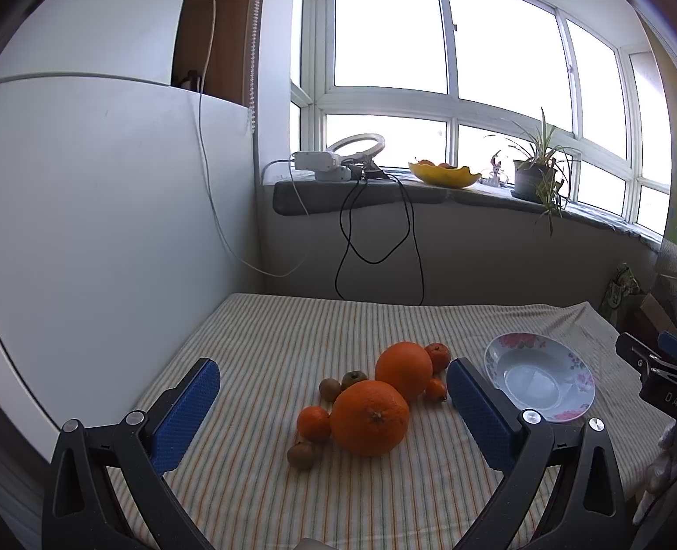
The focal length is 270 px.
Q1. What depth does the camera see the point at <461, 224> at? Roughly is fine. Reply in plain English.
A1. The depth at the point at <461, 224> is 61 cm.

Q2. What depth does the camera see the point at <209, 345> at? Roughly is fine. Reply in plain English.
A2. The depth at the point at <209, 345> is 36 cm.

Q3. What depth does the camera see the point at <216, 173> at? Roughly is fine. Reply in plain English.
A3. The depth at the point at <216, 173> is 45 cm.

